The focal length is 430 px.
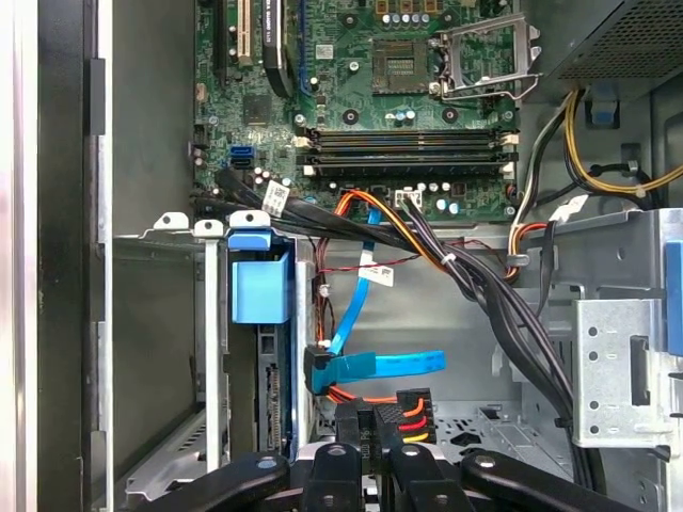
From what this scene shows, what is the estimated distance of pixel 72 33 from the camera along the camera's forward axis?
6.60 inches

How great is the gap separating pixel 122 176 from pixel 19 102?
0.725ft

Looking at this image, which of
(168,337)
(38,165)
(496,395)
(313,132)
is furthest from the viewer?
(496,395)

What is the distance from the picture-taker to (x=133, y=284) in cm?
24.0

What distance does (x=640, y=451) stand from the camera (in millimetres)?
186

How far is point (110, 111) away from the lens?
0.571 feet

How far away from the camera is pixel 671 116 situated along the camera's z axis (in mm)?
313

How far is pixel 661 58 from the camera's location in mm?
264

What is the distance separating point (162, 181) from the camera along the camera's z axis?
0.268 m

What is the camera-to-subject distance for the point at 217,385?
18.4cm

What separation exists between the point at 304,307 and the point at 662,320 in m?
0.149

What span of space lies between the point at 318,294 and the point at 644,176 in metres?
0.269

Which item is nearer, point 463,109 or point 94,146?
point 94,146

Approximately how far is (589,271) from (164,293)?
0.256m

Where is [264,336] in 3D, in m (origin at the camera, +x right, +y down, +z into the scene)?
(-0.033, 0.033, 0.187)

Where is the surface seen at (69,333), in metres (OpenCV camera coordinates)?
(-0.106, 0.029, 0.166)

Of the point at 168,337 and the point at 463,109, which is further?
the point at 463,109
